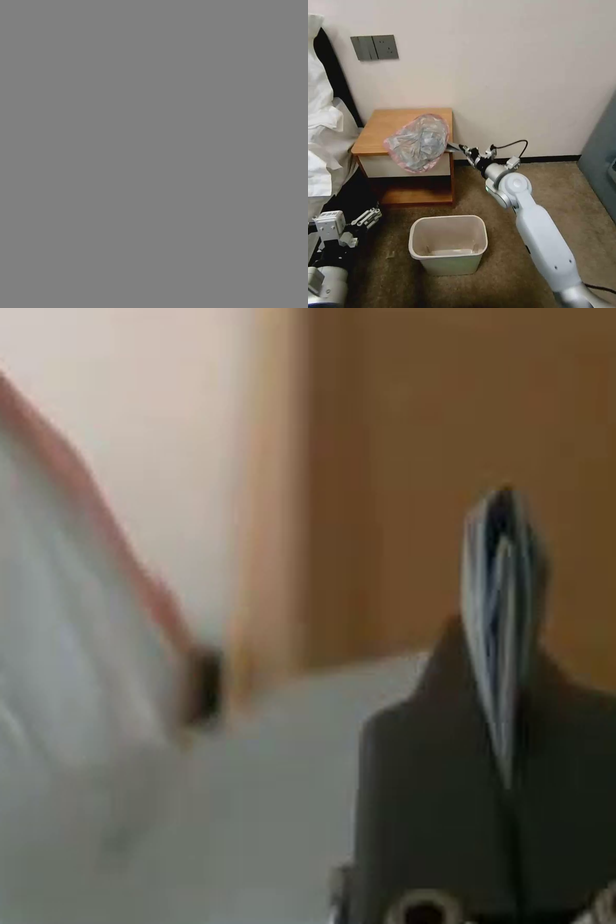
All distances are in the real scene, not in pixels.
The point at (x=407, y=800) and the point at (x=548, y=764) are 0.7 inches apart.
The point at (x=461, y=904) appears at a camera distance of 3.9 inches.
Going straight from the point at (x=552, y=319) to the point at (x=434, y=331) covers 1.1 inches.
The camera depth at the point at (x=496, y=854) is 4.1 inches.
